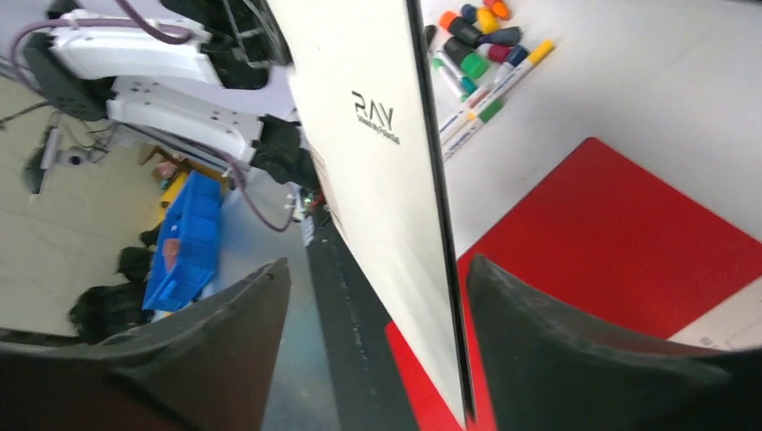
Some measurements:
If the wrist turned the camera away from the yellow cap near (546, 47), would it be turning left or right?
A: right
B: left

B

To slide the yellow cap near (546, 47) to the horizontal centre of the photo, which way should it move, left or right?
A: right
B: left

B

